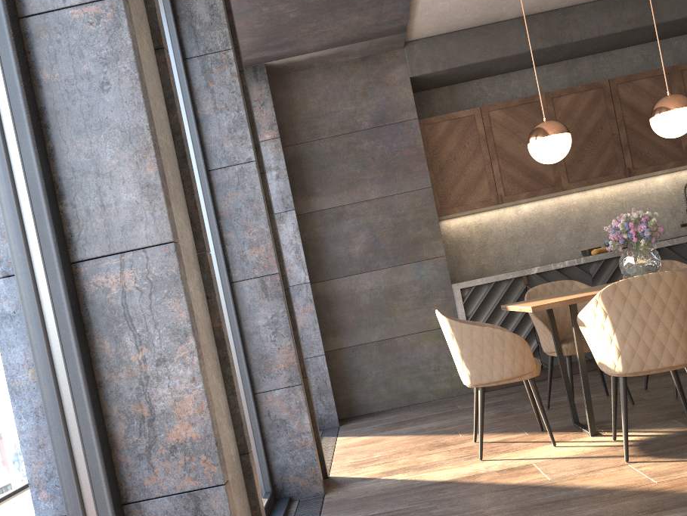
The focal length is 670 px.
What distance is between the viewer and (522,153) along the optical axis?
233 inches

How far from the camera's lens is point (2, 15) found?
1.61 meters

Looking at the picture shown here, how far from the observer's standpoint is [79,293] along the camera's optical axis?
163 centimetres

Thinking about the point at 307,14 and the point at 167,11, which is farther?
the point at 307,14

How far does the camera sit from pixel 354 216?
5794 millimetres

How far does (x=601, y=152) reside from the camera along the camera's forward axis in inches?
232

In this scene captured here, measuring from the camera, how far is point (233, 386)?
6.33 feet

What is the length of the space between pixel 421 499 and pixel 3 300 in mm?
2246

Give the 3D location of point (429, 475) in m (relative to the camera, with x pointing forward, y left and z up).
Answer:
(3.42, -0.45, -1.14)

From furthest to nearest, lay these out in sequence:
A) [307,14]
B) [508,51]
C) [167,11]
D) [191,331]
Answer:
[508,51]
[307,14]
[167,11]
[191,331]

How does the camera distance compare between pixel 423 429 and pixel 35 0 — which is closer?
pixel 35 0

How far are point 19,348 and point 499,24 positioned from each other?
5350 millimetres

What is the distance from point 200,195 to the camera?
3.46m

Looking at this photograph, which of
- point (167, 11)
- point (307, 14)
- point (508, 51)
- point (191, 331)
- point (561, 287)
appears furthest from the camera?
point (508, 51)

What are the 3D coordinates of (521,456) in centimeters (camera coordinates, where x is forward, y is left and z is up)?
(343, -94, -104)

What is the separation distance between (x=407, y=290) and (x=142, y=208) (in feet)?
14.0

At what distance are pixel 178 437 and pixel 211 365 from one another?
0.28 metres

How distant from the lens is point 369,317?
573 cm

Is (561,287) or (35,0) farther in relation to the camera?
(561,287)

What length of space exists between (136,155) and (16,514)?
85 cm

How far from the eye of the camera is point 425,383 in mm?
5683

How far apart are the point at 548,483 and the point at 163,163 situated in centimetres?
218

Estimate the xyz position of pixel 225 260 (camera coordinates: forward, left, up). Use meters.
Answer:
(3.51, 0.62, -0.02)
